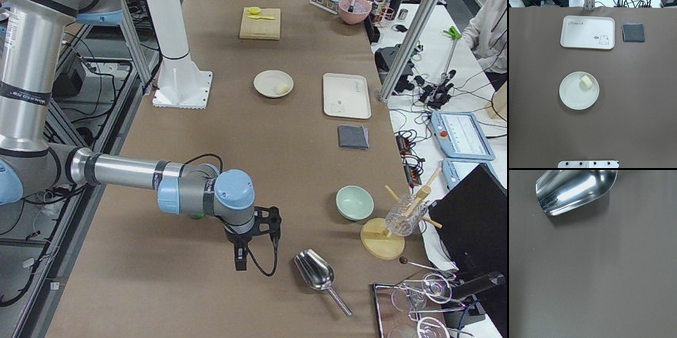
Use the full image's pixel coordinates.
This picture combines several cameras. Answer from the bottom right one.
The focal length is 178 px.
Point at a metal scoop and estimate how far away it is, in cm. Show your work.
Pixel: (574, 191)
Edge pixels: (536, 192), (606, 192)
Size in the image = 606 - 536 = 70 px
Actual size ≈ 12.5 cm
Distance from the camera = focal length · actual size / size in the image = 178 · 12.5 / 70 = 31.8 cm
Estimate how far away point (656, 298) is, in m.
0.34
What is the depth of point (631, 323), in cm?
34.1
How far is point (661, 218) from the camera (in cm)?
34.7
